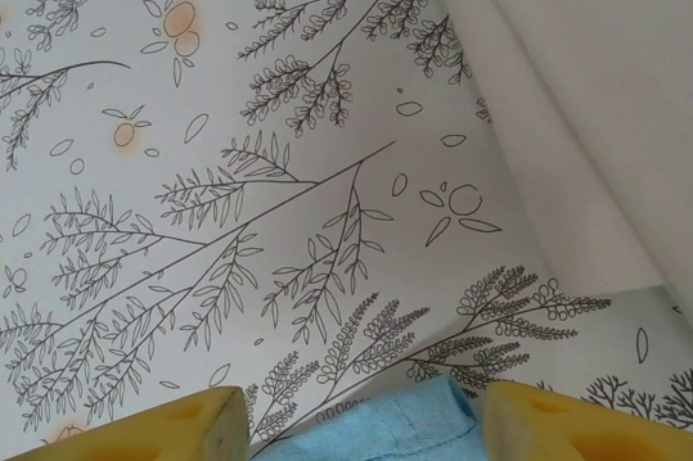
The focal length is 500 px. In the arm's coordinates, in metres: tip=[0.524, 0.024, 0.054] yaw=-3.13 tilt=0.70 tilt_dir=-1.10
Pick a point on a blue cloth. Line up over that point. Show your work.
Blue cloth: pixel (400, 460)
Where the gripper would land: (406, 385)
Gap right in the picture ≈ -0.004 m
Gap up in the picture ≈ -0.020 m
Picture right, in the arm's axes = (cos(yaw), sin(yaw)) = (cos(-3.13), sin(-3.13)) = (-1.000, -0.012)
Picture up, in the arm's axes = (-sin(yaw), cos(yaw)) = (0.012, -1.000)
Move = gap right * picture right + gap up * picture up = -0.004 * (-1.000, -0.012) + (-0.020) * (0.012, -1.000) = (0.004, 0.020) m
New position = tip + move = (0.524, 0.024) + (0.004, 0.020) = (0.528, 0.044) m
Distance to move = sqrt(0.004^2 + 0.020^2) = 0.02040 m
Already lined up (within 0.02 m)? 0.02040 >= 0.02, so no
